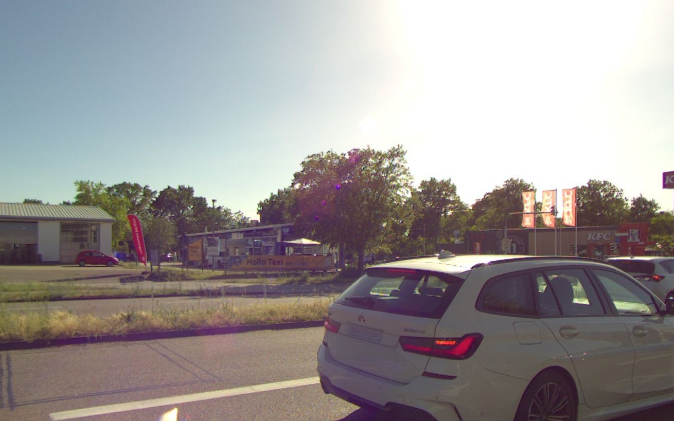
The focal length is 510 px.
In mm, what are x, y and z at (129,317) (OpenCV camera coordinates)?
(-3580, 1770, 8372)

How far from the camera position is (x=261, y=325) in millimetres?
9322

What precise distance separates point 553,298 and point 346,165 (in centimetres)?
2927

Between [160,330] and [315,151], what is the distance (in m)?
24.3

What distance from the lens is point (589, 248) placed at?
251 feet

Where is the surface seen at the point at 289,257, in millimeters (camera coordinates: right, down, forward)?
(-3422, 3212, 35838)

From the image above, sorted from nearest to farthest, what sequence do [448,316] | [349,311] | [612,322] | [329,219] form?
1. [448,316]
2. [349,311]
3. [612,322]
4. [329,219]

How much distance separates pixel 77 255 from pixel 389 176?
101 ft

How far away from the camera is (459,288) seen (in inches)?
143

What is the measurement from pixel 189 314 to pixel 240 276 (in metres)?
21.1

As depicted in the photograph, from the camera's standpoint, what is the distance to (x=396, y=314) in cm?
352

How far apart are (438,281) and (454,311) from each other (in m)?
0.37

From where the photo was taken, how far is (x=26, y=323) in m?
7.44

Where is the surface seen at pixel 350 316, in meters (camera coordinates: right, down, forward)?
(0.10, 0.78, 3.88)

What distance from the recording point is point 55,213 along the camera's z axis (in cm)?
4983

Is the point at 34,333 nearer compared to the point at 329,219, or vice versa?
the point at 34,333

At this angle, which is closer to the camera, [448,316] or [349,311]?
[448,316]

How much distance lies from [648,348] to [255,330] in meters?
6.14

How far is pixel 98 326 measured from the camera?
787cm

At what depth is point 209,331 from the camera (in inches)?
341

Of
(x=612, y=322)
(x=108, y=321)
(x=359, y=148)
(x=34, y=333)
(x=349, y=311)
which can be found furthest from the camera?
(x=359, y=148)

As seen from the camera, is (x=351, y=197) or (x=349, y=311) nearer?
(x=349, y=311)

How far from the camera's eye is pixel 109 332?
7.76 metres
